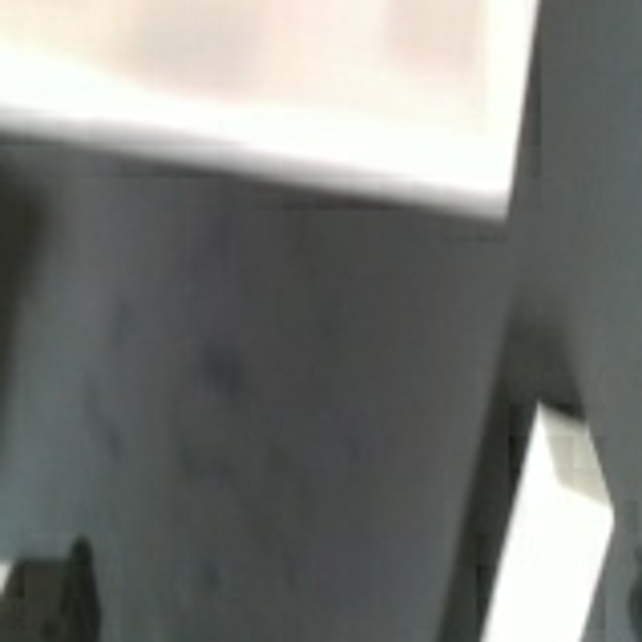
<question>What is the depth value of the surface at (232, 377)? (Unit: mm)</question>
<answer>264 mm</answer>
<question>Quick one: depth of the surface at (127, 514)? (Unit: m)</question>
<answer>0.286 m</answer>
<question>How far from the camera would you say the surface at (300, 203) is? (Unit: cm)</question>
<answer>24.1 cm</answer>
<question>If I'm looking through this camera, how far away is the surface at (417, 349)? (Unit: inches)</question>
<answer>10.0 in</answer>
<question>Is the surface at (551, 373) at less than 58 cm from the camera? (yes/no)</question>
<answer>Yes</answer>
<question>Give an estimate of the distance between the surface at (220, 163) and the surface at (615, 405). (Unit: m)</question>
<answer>0.165 m</answer>
